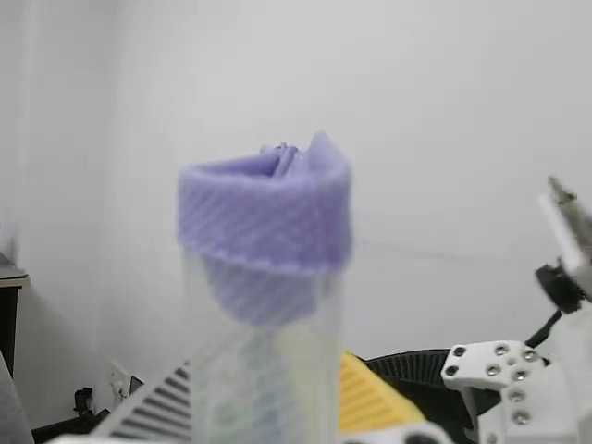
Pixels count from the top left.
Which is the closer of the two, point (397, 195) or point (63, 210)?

point (397, 195)

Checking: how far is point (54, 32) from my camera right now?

1.55 m

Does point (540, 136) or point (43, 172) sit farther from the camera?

point (43, 172)

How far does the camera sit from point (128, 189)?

1.56 m

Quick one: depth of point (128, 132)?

1.57 m

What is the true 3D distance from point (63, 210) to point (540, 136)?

1.57 m

